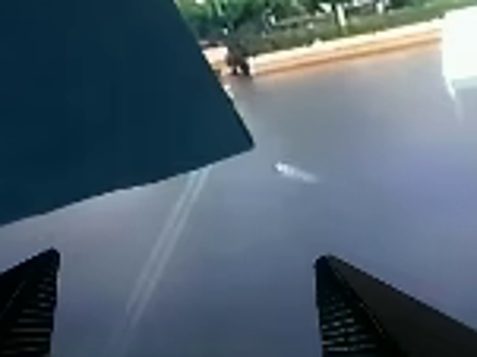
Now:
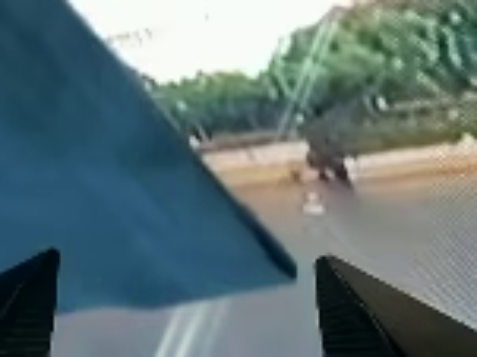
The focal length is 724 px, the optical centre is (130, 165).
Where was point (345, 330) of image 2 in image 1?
on the gripper
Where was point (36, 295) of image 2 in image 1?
on the gripper
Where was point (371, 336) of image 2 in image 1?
on the gripper
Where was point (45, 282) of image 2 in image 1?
on the gripper
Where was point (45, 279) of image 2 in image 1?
on the gripper
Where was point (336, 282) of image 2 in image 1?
on the gripper
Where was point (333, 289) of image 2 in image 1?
on the gripper
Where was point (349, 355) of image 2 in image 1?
on the gripper
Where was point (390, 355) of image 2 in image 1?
on the gripper
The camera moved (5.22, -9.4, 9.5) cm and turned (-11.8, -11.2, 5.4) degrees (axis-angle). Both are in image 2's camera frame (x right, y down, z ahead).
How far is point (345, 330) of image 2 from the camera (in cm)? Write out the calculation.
In image 1: it moves with the camera, so can't triangulate
Depth by eye ≈ 14.5 cm
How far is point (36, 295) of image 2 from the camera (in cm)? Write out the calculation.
In image 1: it moves with the camera, so can't triangulate
Depth by eye ≈ 14.6 cm
